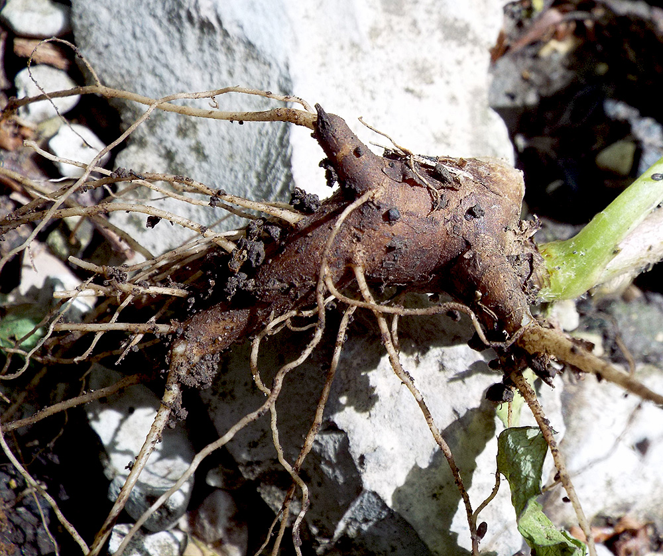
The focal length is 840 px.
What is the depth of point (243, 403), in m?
0.171
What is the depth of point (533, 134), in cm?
23.4
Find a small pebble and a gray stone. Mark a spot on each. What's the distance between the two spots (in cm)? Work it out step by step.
Small pebble: at (48, 85), depth ≈ 19.1 cm
Gray stone: at (126, 444), depth ≈ 17.1 cm
Difference in the image plane ≈ 8.1 cm
Depth difference = 19.1 - 17.1 = 2.0 cm
Distance = √(difference in the image plane² + depth difference²) = √(8.1² + 2.0²) = 8.3 cm
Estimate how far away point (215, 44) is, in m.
0.175
